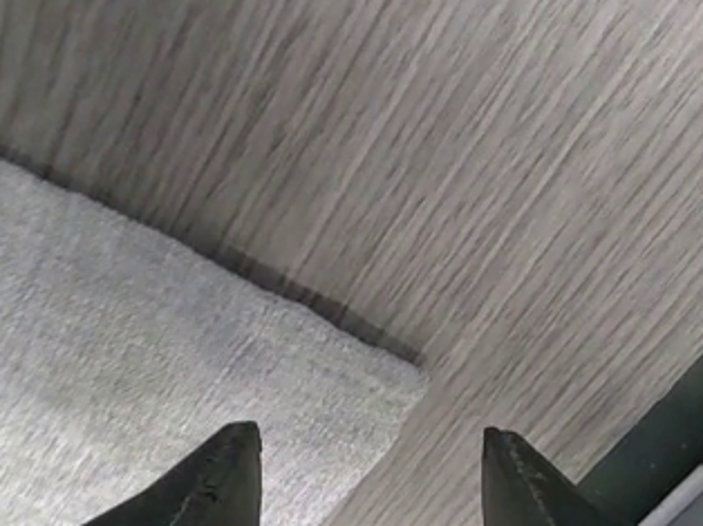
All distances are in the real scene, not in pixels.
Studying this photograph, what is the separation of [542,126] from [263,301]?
0.055 m

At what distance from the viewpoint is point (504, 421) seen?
17.7cm

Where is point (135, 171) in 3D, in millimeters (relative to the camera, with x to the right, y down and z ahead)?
(-33, -14, 139)

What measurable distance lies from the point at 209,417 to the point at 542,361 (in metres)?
0.065

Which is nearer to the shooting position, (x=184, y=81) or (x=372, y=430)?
(x=184, y=81)

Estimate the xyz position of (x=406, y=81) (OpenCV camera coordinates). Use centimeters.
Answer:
(0.9, -2.8, 13.8)

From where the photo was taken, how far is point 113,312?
152 mm

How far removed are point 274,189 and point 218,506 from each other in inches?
2.19

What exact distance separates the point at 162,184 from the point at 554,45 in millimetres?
65

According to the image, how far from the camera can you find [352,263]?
0.502 feet

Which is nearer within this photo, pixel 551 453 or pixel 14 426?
pixel 14 426

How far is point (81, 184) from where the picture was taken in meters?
0.140

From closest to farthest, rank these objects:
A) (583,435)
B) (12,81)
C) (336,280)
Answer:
(12,81), (336,280), (583,435)

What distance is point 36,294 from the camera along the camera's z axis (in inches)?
5.81

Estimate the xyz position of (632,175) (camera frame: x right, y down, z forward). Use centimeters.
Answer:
(4.8, -1.5, 15.1)

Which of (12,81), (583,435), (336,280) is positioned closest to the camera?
(12,81)

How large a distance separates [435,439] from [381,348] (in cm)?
2.7

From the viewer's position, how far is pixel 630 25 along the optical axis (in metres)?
0.137

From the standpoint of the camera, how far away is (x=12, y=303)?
148mm

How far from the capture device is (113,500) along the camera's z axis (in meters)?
0.173

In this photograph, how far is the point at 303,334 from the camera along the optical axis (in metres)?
0.156
